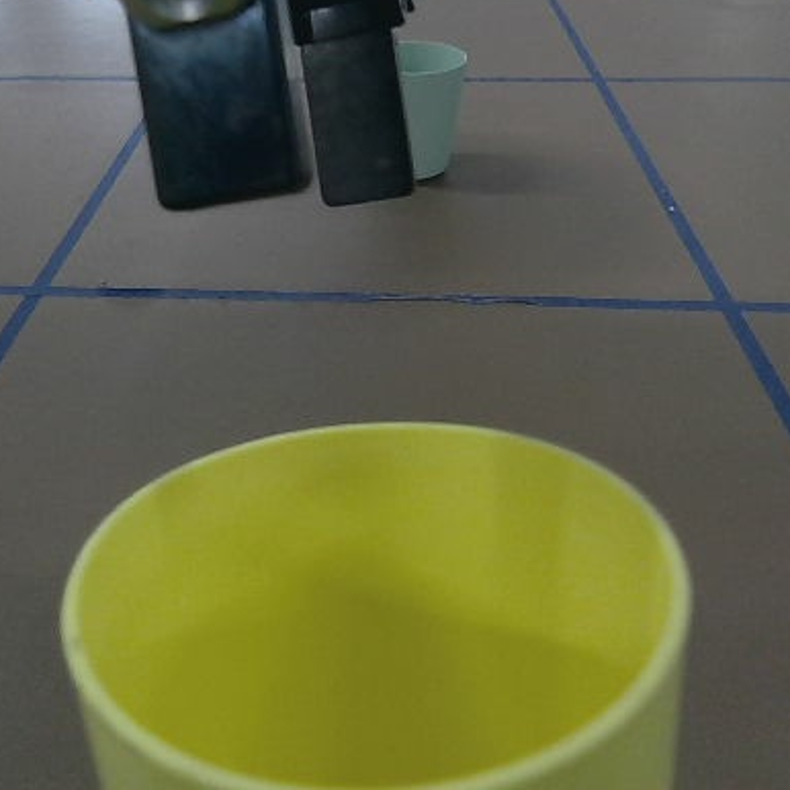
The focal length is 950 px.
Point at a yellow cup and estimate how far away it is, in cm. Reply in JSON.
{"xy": [447, 606], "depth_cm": 14.8}
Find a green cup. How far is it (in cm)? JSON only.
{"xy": [432, 68], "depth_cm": 69.3}
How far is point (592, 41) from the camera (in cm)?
98.3
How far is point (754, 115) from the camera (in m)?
0.793
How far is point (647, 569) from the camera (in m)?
0.125
